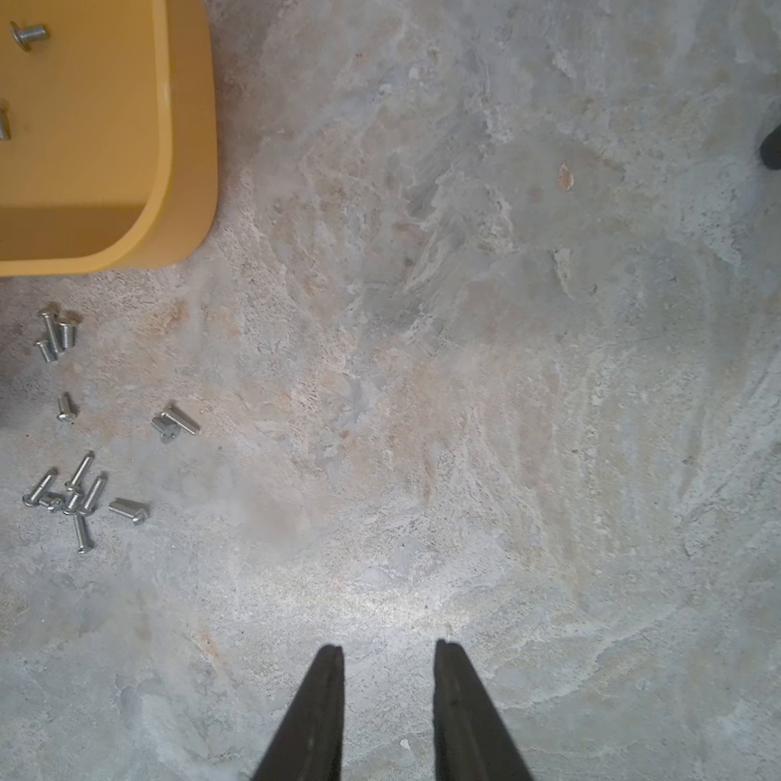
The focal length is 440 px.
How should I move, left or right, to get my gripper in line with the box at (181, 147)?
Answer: left
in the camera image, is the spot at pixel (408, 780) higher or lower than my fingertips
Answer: lower
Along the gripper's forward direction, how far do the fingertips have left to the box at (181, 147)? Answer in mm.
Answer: 147
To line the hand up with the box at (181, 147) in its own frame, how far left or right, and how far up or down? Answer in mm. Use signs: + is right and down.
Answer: [-89, -99]
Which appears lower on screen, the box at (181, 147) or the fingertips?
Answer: the fingertips
